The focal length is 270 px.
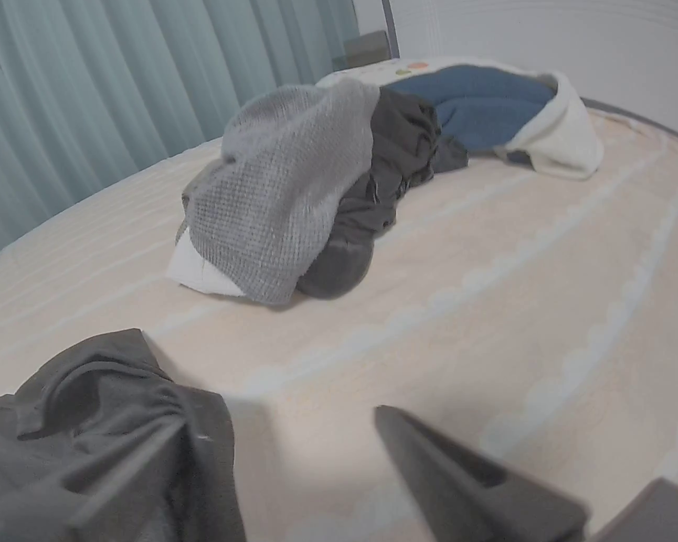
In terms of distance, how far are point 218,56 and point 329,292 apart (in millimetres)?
1352

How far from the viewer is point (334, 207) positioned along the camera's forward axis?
172mm

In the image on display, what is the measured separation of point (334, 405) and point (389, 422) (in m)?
0.030

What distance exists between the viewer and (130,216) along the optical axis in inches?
15.25

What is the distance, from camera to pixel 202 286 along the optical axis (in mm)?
172

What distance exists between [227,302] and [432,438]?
0.504 feet

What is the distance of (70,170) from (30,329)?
1.271m

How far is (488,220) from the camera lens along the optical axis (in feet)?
0.718

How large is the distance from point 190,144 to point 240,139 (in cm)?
121.9

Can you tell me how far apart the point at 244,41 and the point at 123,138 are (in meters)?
0.725

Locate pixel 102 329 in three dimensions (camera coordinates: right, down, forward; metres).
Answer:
(-0.199, 0.051, 0.172)

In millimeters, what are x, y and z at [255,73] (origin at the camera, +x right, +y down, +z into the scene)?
(-348, -938, 1068)

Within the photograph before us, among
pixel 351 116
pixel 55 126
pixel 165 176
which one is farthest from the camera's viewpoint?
pixel 55 126

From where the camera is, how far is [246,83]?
1.075 metres

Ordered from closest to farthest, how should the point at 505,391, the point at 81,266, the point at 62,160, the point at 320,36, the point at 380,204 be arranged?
the point at 505,391, the point at 380,204, the point at 81,266, the point at 62,160, the point at 320,36

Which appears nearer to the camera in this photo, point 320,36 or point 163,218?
point 163,218

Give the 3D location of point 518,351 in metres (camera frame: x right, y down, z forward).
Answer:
(0.095, 0.040, 0.130)

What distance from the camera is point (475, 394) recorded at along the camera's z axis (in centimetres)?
11.7

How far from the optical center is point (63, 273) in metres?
0.271

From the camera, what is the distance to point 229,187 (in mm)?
138

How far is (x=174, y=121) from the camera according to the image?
3.306 feet

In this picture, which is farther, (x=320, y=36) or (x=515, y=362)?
(x=320, y=36)

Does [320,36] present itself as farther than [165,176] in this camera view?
Yes
